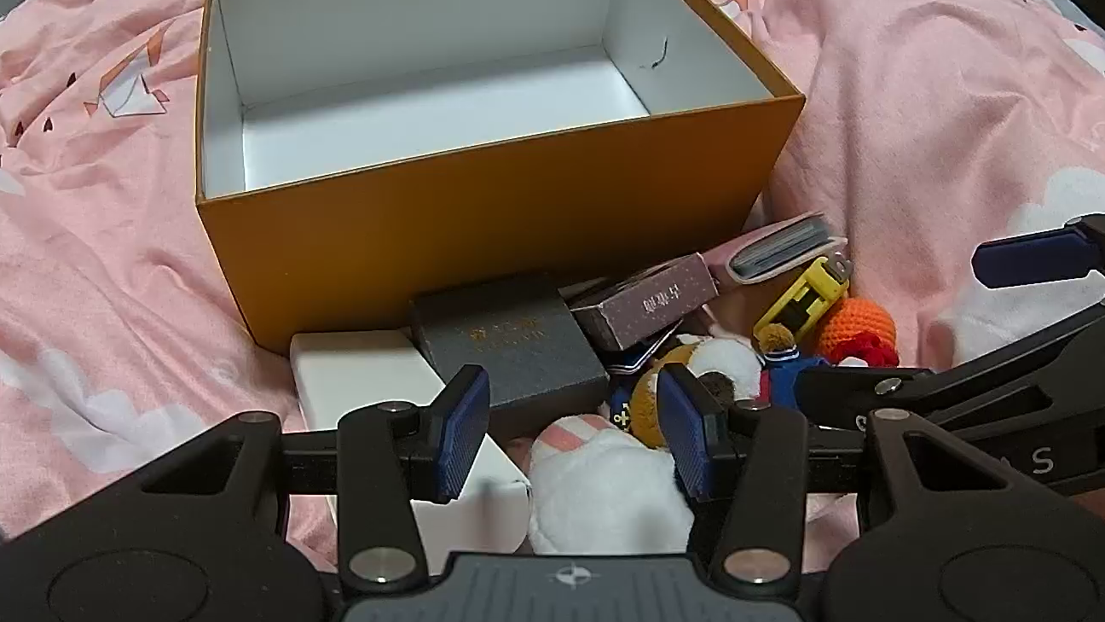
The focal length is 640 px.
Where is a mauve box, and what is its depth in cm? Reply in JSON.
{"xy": [646, 306], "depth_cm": 28.1}
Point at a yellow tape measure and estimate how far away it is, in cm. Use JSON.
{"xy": [800, 298], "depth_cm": 27.8}
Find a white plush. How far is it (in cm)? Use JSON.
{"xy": [612, 485], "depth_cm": 21.9}
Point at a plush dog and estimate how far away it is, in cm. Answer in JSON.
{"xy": [731, 359], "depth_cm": 25.5}
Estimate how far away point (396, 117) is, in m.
0.434
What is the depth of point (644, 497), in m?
0.211
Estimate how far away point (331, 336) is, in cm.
29.0
